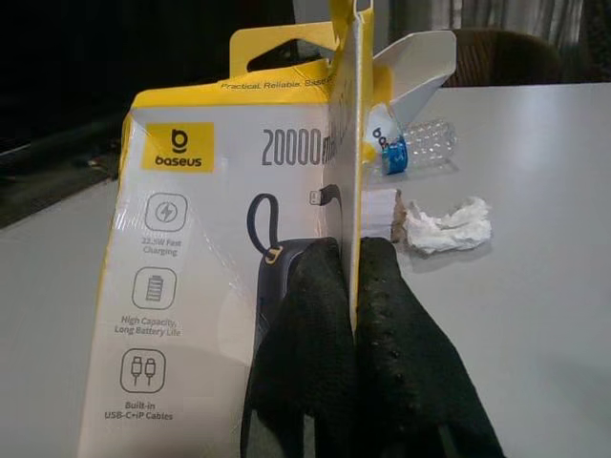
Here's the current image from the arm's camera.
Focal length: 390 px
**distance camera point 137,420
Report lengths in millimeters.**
The camera is 102 mm from point 137,420.

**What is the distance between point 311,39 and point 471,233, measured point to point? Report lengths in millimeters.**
The distance is about 237 mm.

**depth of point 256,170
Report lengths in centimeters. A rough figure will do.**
12 cm or so.

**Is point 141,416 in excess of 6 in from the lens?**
no

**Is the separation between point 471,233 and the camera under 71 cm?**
yes

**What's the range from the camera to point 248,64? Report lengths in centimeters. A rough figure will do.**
About 15 cm.

